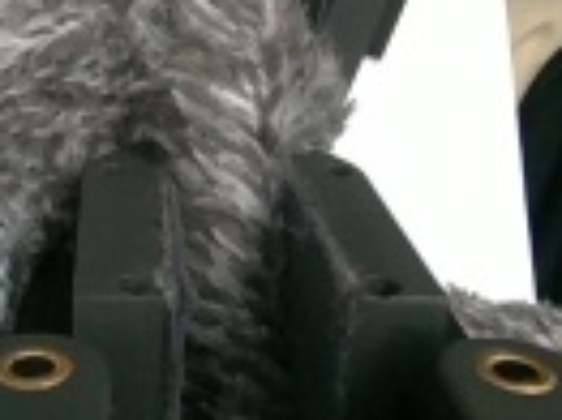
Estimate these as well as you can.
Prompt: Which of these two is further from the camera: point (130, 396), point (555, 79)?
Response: point (555, 79)

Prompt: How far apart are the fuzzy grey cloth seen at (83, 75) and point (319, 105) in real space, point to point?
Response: 3.1 cm

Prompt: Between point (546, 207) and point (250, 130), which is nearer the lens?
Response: point (250, 130)

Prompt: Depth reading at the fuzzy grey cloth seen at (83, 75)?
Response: 8.8 cm

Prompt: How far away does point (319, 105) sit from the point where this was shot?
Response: 10.8 cm

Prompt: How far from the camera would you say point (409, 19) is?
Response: 18.6 cm

